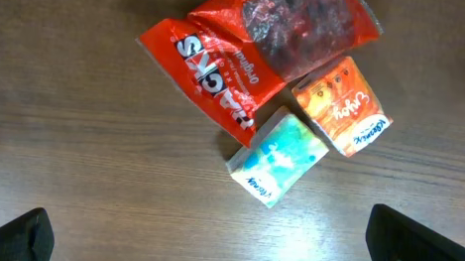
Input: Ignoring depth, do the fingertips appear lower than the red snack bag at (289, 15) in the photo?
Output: Yes.
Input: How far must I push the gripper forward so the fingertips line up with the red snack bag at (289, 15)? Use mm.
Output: 168 millimetres.
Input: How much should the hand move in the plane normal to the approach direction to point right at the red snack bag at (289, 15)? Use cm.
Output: 5.6 centimetres right, then 3.2 centimetres up.
